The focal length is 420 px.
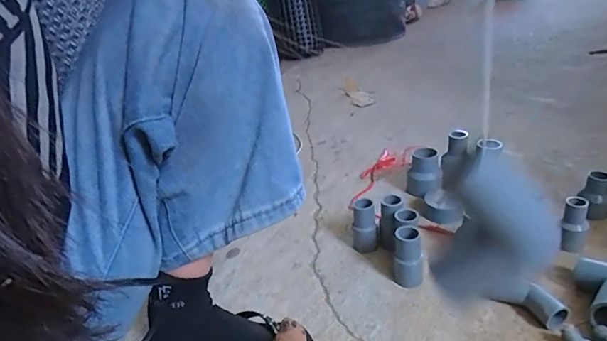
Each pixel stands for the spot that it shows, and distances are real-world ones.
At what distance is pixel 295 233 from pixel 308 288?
0.139 m

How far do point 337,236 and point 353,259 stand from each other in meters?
0.074

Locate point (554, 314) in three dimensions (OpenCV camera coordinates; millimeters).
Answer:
(296, 170, 496)

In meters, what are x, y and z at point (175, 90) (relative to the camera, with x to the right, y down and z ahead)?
(-0.100, -0.062, 0.328)

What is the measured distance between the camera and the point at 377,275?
0.615m

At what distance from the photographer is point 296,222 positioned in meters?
0.766

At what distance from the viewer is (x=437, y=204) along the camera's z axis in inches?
27.73

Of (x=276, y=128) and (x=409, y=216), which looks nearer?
(x=276, y=128)

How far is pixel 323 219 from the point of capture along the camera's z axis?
764mm

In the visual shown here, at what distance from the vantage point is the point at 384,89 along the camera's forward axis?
1703 mm

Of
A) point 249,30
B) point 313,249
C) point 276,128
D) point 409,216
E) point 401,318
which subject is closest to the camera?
point 249,30

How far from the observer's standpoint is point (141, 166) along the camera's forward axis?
0.334m

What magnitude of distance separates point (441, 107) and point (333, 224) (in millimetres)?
865

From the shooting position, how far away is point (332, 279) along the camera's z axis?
0.624 metres

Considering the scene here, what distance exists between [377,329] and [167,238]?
289mm

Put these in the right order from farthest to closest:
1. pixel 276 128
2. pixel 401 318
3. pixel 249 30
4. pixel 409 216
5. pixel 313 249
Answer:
pixel 313 249 → pixel 409 216 → pixel 401 318 → pixel 276 128 → pixel 249 30

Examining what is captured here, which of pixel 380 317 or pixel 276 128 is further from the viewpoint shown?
pixel 380 317

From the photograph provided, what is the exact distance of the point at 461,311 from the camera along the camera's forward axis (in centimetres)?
54.5

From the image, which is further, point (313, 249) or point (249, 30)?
point (313, 249)

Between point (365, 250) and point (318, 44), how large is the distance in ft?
4.120

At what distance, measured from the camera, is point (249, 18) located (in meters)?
0.340

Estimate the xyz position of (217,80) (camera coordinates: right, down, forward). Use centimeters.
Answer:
(-6.9, -7.2, 33.8)

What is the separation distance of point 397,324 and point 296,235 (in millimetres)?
245
